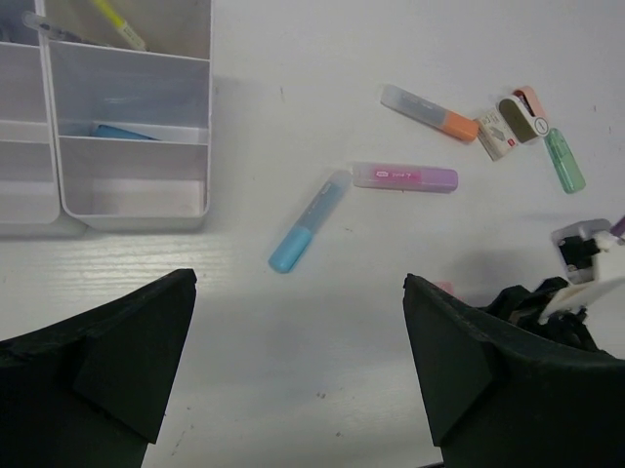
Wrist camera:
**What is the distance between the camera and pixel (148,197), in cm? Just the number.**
33.2

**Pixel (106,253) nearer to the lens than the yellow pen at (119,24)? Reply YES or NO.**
NO.

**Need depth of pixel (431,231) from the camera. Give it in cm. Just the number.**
41.5

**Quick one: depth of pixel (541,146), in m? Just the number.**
0.480

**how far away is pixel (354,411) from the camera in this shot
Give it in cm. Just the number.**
36.5

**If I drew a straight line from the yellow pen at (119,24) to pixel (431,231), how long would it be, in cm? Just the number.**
33.4

